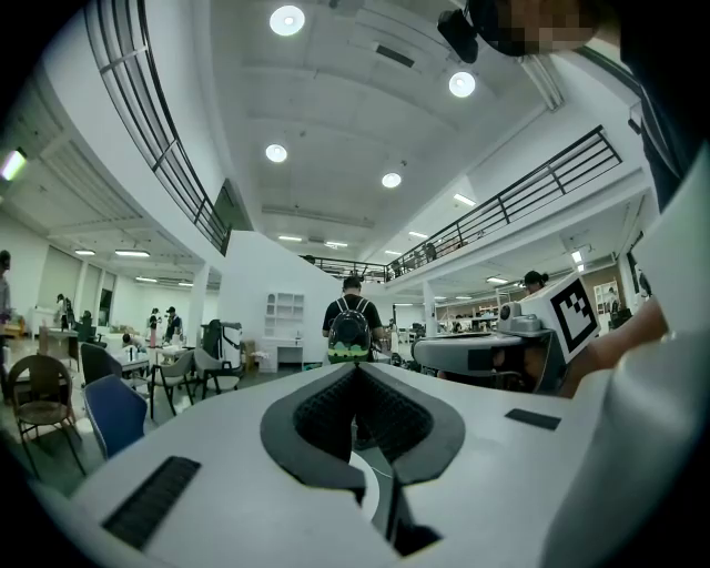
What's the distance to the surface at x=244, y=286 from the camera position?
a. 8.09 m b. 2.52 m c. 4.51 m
c
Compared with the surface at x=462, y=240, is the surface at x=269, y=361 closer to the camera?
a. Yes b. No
a
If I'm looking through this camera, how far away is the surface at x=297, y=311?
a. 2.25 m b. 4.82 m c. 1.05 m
b
